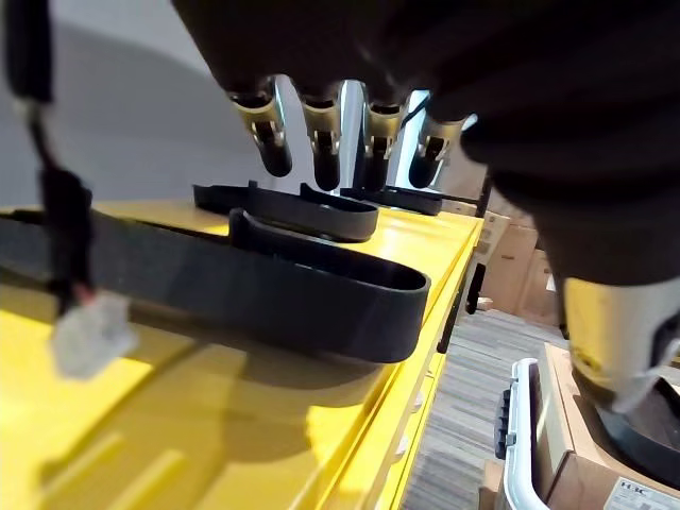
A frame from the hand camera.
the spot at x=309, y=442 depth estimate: 0.105 m
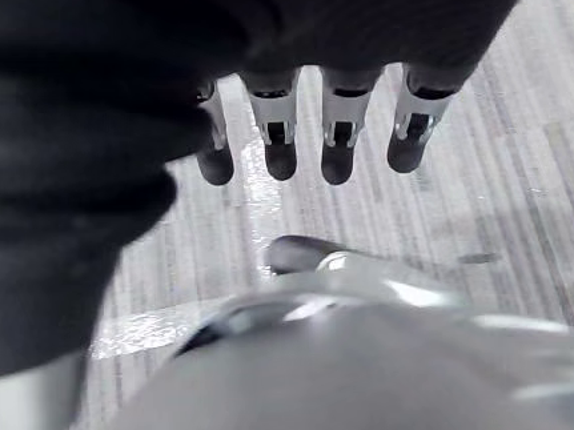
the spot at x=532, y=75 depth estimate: 0.573 m
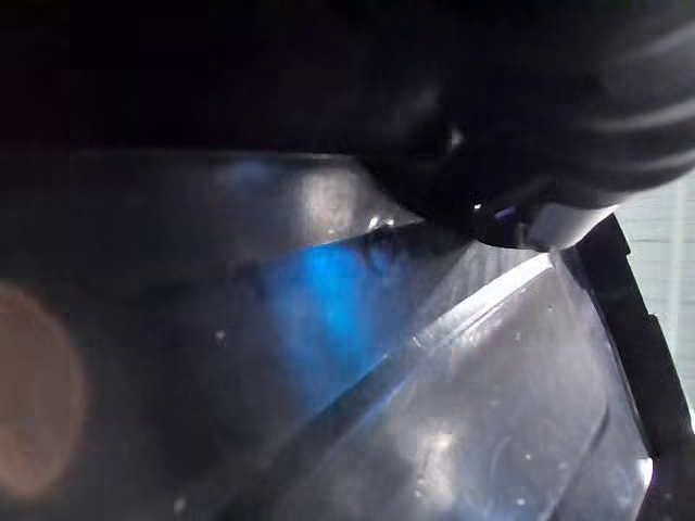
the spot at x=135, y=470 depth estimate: 0.049 m
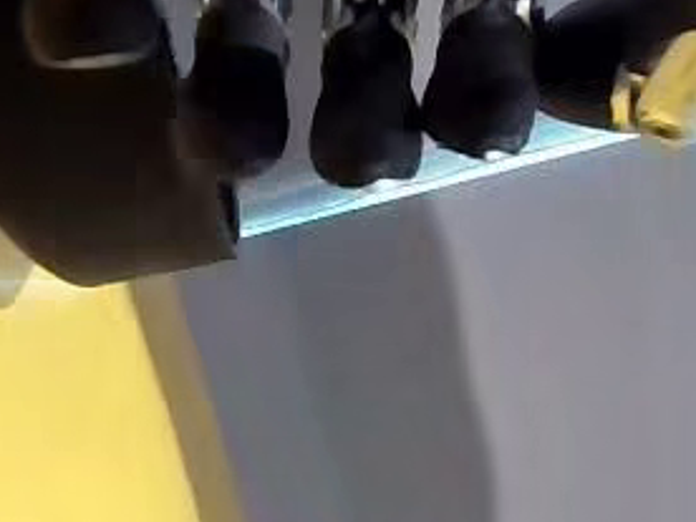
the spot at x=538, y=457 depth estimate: 0.942 m
